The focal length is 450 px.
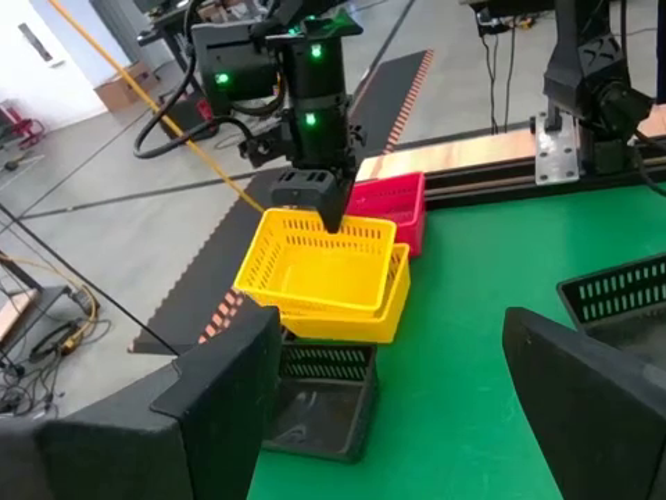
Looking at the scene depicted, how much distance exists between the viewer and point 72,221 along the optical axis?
12.990 ft

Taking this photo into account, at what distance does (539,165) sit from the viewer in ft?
1.941

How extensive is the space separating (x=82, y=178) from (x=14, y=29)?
218.0 centimetres

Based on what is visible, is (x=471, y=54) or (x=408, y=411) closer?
(x=408, y=411)

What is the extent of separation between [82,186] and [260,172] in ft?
8.181

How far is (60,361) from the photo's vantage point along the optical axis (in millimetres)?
2392

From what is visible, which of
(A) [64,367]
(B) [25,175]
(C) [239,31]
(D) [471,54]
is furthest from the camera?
(B) [25,175]

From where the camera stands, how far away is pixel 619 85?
469 millimetres

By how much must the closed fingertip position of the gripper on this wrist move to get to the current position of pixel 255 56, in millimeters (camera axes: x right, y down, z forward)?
(-81, -189, 287)

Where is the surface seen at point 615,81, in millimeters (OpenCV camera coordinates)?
(303, -181, 468)

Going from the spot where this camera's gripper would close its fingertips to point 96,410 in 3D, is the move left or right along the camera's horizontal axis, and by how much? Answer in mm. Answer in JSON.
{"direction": "left", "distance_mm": 45}

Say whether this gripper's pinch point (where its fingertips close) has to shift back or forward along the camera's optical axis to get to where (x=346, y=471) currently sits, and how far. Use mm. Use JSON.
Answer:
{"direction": "forward", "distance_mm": 297}

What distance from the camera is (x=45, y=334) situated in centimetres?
265.2

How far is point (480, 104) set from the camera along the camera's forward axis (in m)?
2.699

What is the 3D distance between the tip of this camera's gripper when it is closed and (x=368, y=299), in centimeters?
39.5

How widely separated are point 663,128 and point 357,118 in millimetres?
2873

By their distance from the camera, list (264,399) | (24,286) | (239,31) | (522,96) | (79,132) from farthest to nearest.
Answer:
(79,132) → (24,286) → (522,96) → (239,31) → (264,399)

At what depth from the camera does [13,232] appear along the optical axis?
3.972 metres

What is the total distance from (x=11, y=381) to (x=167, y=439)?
2.968 metres

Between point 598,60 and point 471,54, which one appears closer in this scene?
point 598,60

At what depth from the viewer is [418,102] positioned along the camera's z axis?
3069 mm

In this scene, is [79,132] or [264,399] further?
[79,132]

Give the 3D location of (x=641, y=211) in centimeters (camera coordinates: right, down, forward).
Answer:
(34.7, -4.3, 49.0)

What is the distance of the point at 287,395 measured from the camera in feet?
1.617

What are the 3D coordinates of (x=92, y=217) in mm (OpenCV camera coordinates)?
(-2037, -275, 3861)

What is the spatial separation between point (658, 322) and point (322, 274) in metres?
0.340

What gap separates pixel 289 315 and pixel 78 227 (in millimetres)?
3936
